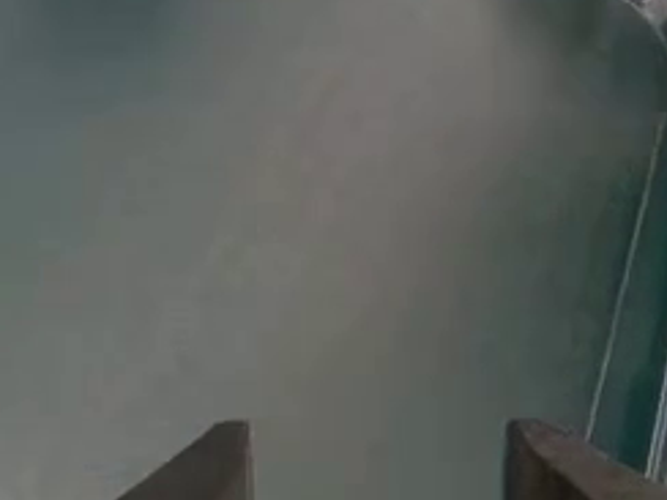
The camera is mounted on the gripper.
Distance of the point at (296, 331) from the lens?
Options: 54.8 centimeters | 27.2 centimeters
27.2 centimeters

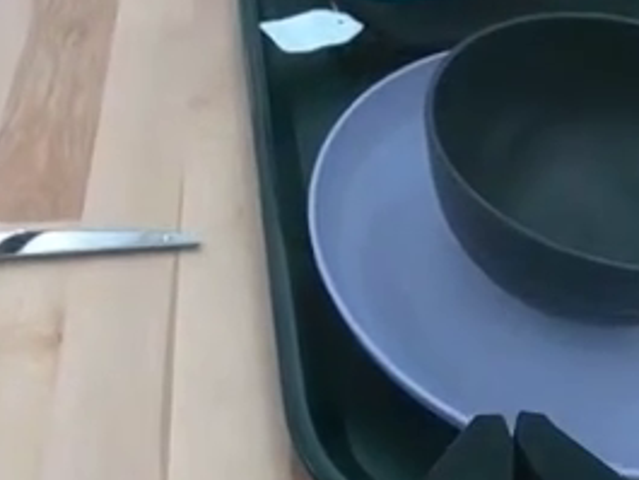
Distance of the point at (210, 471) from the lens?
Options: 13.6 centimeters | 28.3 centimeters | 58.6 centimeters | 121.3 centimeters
28.3 centimeters

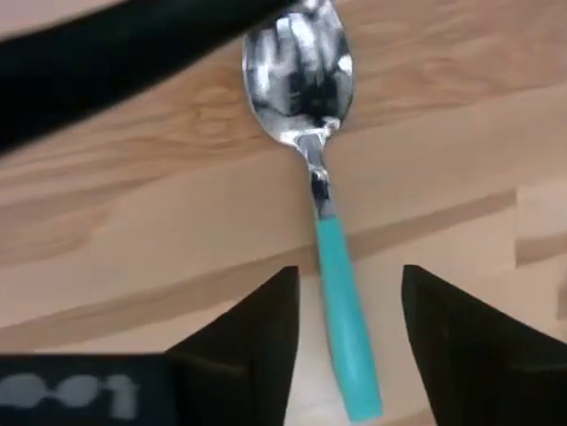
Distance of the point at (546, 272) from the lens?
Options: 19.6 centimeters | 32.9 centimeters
19.6 centimeters

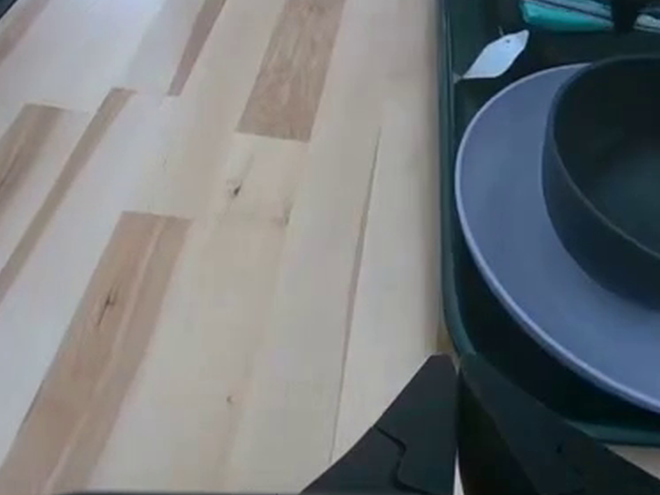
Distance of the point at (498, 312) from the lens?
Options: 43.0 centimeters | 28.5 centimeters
28.5 centimeters

